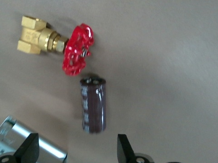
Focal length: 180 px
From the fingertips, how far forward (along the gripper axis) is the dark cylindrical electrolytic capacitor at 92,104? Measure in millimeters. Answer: 32 millimeters.
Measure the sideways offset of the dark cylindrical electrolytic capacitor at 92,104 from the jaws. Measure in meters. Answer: 0.015 meters to the right.
